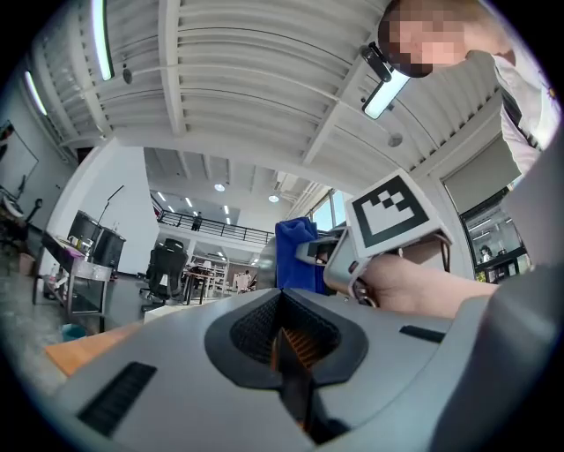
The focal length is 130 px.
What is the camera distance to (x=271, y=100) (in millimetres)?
1252

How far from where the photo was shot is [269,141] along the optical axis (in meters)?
1.833

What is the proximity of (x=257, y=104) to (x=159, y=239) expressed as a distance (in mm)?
6832

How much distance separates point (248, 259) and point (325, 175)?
439.5 centimetres

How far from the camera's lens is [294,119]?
4.859 ft

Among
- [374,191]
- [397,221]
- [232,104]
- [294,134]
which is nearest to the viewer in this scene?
[397,221]

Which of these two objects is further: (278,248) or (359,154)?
(359,154)

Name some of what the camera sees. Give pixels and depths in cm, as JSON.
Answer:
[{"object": "cloth", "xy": [291, 258], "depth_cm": 20.7}]

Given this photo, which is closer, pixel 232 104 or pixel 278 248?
pixel 278 248

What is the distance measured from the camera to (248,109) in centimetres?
138.5

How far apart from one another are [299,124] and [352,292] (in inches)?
78.87

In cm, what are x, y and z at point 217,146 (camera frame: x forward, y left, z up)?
(164.9, 89.6, 110.1)

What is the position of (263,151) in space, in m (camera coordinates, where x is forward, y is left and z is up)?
(1.818, 0.232, 1.056)

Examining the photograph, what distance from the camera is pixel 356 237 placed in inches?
4.16

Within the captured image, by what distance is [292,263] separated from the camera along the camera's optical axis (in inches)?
8.03

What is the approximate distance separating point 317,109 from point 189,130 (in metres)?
1.888

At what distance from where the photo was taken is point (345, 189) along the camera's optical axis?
2.207m

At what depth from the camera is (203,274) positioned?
291.7 cm
